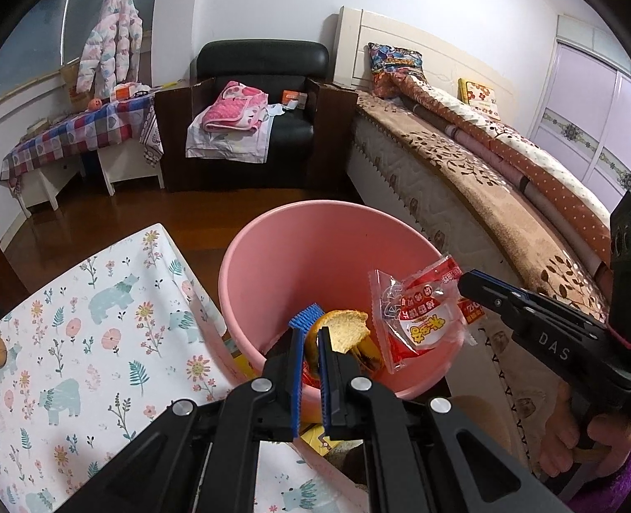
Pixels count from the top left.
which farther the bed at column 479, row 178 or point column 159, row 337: bed at column 479, row 178
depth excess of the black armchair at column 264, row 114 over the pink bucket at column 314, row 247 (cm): 68
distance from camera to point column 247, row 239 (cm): 23
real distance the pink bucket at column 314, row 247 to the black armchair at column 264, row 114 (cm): 95
